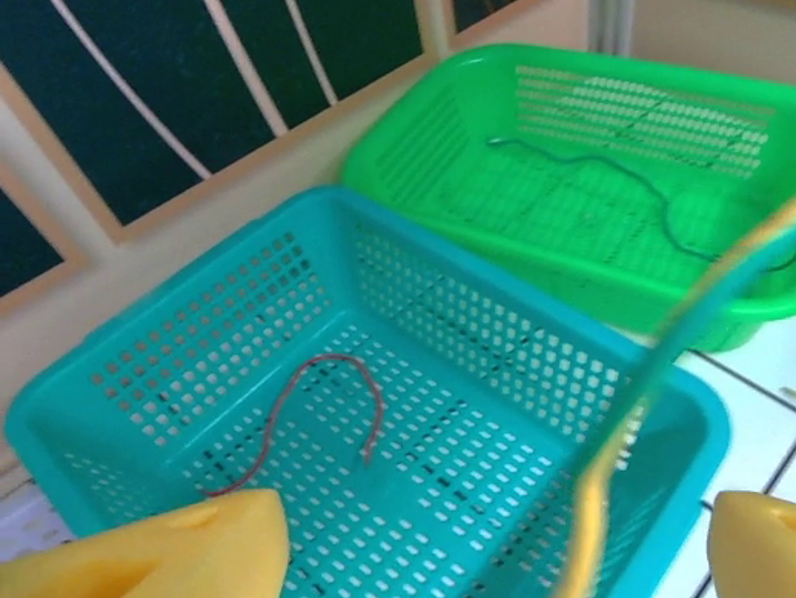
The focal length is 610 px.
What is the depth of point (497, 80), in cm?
61.2
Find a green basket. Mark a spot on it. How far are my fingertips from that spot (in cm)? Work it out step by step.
Where the fingertips would meet: at (497, 520), depth ≈ 9.4 cm
Green basket: at (603, 176), depth ≈ 60.0 cm
Ahead = object depth − fingertip depth = 60.0 − 9.4 = 50.6 cm
Right of the fingertips ≈ 11.1 cm
Down from the fingertips ≈ -15.5 cm
Total distance = √(ahead² + right² + down²) = √(50.6² + 11.1² + (-15.5)²) = 54.1 cm
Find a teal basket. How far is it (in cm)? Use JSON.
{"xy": [427, 549], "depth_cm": 38.0}
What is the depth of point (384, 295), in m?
0.482
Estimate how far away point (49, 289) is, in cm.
42.9
